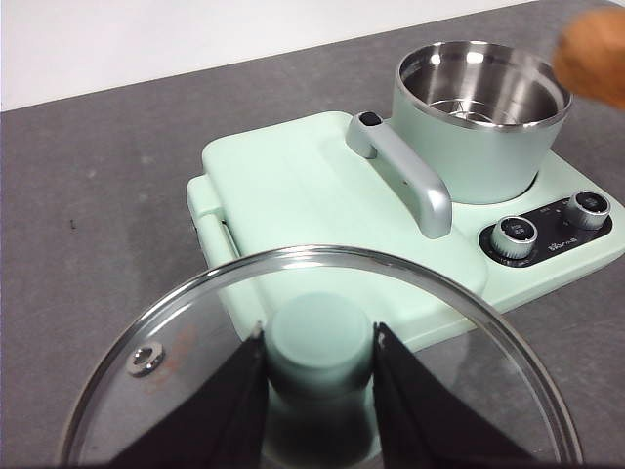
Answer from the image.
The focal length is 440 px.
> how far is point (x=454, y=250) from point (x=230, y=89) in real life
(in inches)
18.4 inches or so.
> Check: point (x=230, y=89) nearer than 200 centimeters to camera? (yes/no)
Yes.
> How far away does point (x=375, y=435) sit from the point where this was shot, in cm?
Point (x=375, y=435) sits about 12.0 centimeters away.
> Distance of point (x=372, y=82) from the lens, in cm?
68.7 centimeters.
